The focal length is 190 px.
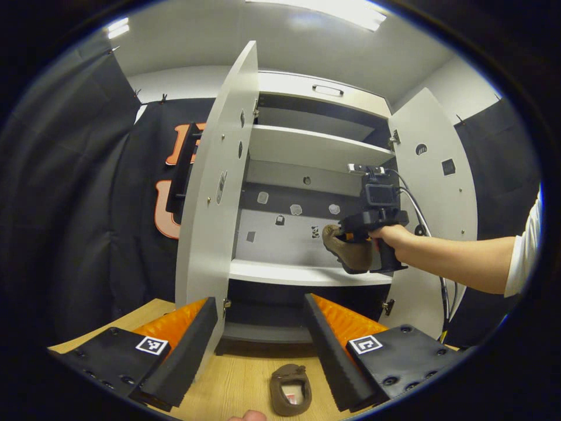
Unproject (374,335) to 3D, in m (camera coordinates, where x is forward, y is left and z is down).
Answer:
(0.068, -0.052, 0.074)

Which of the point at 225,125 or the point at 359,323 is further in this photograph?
the point at 225,125

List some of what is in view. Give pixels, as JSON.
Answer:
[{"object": "bare forearm", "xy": [460, 257]}]

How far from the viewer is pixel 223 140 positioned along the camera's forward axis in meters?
0.240

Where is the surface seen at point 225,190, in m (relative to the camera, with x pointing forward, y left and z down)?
(0.297, 0.090, -0.037)

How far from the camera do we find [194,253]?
0.180m

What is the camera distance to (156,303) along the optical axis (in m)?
0.674

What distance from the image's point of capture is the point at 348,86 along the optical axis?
56.0 cm

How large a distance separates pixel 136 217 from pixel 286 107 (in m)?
0.944

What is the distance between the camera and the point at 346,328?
8.7 centimetres

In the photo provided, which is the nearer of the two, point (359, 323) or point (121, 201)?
point (359, 323)

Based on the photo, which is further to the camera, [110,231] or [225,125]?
[110,231]

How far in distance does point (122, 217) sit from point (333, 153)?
3.395 ft

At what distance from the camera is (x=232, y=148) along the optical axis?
11.67 inches

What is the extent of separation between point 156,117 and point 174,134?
24.5cm

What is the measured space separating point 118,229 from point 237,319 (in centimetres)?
76.4

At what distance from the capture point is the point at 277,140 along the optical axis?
1.922ft

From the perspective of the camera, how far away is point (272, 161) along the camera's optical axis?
29.73 inches
